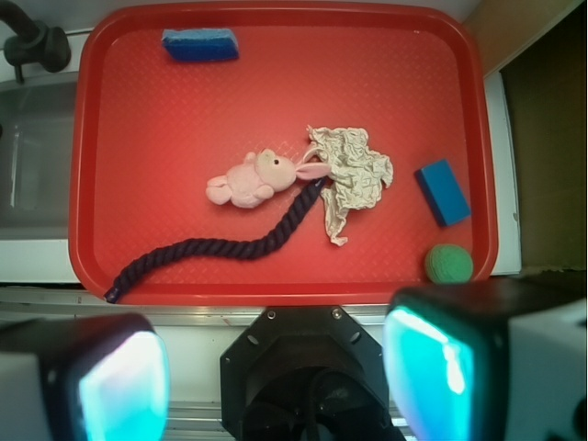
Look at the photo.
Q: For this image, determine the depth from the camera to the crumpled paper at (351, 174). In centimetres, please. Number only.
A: 26.6
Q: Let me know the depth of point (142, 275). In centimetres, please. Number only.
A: 27.8
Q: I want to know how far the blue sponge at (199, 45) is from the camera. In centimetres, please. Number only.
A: 28.1
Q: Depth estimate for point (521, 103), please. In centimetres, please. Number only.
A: 29.4
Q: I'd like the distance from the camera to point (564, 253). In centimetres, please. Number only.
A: 25.8
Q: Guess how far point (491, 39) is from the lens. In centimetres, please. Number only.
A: 27.9
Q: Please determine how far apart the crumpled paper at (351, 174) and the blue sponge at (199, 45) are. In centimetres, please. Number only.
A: 18.8
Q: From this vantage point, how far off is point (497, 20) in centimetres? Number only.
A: 26.6
